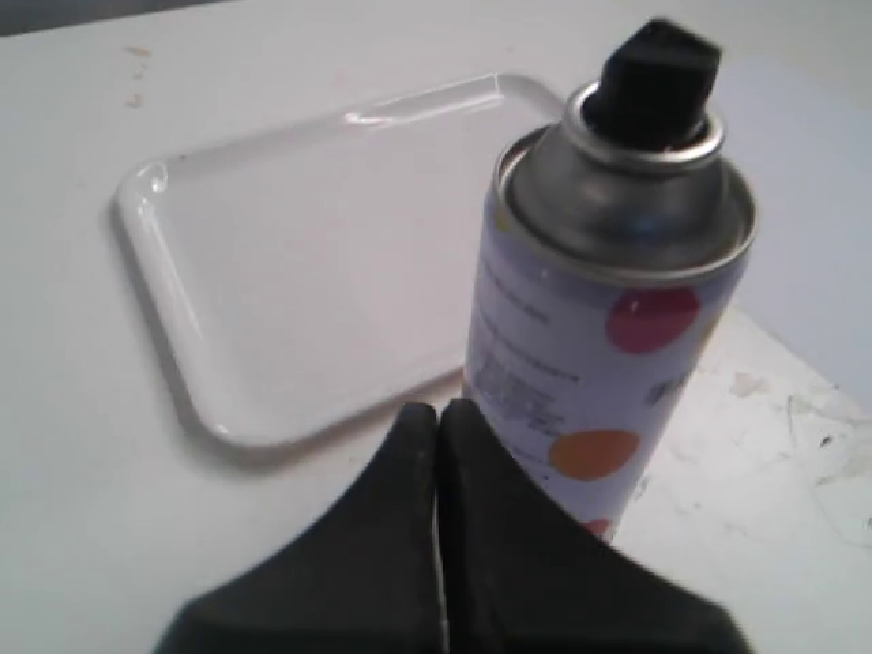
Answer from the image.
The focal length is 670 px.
A grasp on the black nozzle requires a jaw opening of about 0.8 inches.
Comparing the spray can and the tray, the more distant object is the tray.
